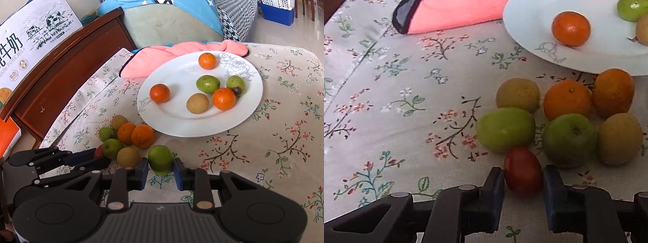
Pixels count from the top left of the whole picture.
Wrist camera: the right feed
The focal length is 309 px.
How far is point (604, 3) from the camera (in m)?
0.303
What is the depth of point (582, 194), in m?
0.098
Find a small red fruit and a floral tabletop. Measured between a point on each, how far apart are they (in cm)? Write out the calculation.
Small red fruit: pixel (522, 172), depth ~ 15.6 cm
Floral tabletop: pixel (369, 112), depth ~ 23.2 cm
Offset in the image plane ~ 13.1 cm
Depth offset = 23.2 - 15.6 = 7.6 cm
Total distance = sqrt(offset in the image plane**2 + depth offset**2) = sqrt(13.1**2 + 7.6**2) = 15.1 cm
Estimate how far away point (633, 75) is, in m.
0.203
